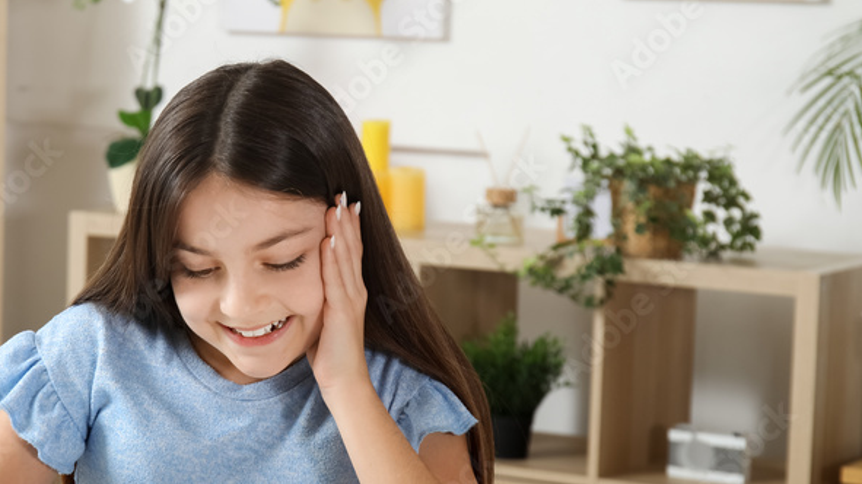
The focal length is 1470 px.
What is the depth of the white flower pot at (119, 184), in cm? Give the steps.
Edges: (130, 161), (121, 214)
True size ≈ 11.2 cm
Apparent size = √((130 − 121)² + (214 − 161)²) = 54 px
Depth = focal length × true size ÷ apparent size = 1470 × 11.2 ÷ 54 = 304.9 cm
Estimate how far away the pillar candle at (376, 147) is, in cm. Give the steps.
Edges: (376, 119), (376, 174)
True size ≈ 11.1 cm
Apparent size = 174 − 119 = 55 px
Depth = focal length × true size ÷ apparent size = 1470 × 11.1 ÷ 55 = 296.7 cm
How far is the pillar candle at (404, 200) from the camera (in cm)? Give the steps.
Edges: (405, 166), (405, 234)
True size ≈ 13.5 cm
Apparent size = 234 − 166 = 68 px
Depth = focal length × true size ÷ apparent size = 1470 × 13.5 ÷ 68 = 291.8 cm
